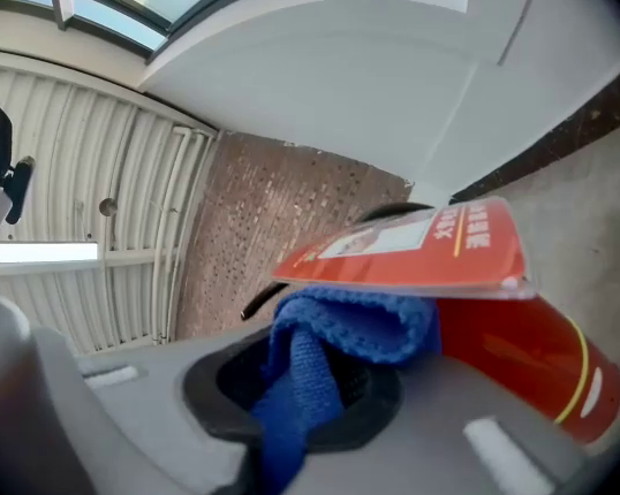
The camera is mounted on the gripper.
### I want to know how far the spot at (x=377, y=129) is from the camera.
Roughly 69.3 cm.

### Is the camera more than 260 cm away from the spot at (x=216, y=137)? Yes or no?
No.

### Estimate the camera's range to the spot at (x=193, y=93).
Roughly 84.9 cm.

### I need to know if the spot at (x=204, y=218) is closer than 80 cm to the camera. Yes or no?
No.

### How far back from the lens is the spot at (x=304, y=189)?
Roughly 142.4 cm.

